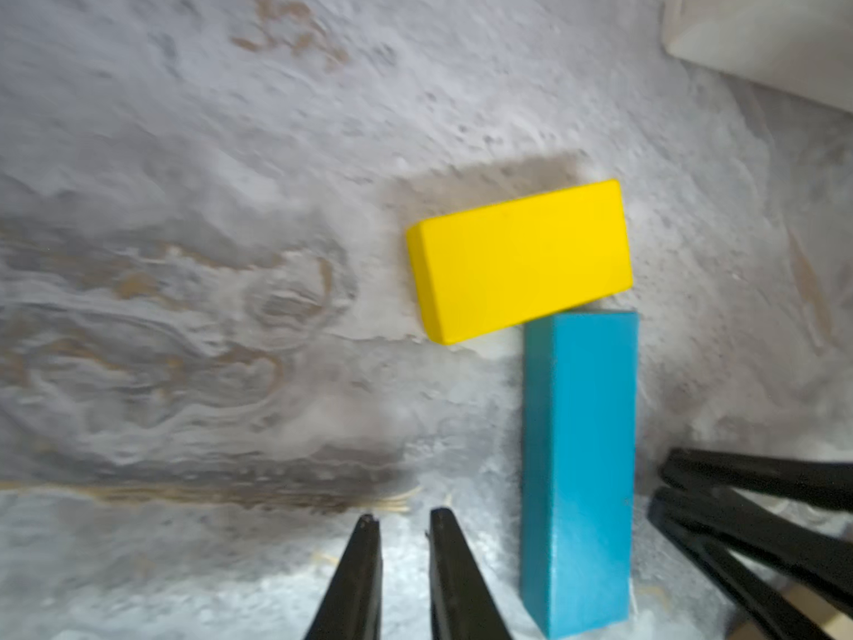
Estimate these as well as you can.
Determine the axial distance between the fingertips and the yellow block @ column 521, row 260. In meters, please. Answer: 0.029 meters
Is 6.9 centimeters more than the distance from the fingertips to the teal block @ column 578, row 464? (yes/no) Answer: yes
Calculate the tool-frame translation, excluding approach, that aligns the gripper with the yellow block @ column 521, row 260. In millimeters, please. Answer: 30 millimeters right, 56 millimeters up
